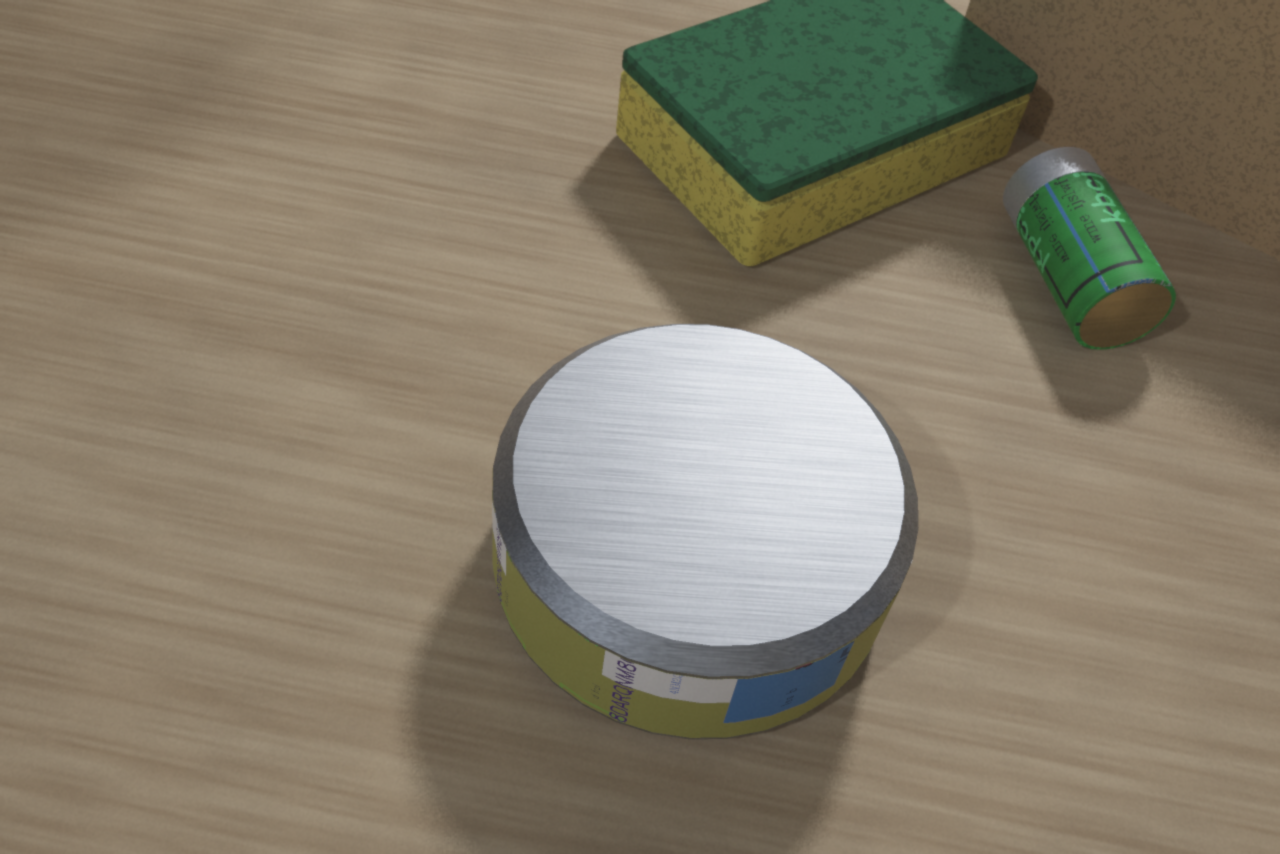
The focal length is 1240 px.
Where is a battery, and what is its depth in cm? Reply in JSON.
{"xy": [1087, 249], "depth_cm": 31.1}
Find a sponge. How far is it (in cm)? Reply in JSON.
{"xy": [817, 113], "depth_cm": 32.5}
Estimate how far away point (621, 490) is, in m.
0.239
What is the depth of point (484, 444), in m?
0.286
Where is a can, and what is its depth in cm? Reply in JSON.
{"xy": [699, 529], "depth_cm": 23.5}
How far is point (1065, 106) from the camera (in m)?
0.363
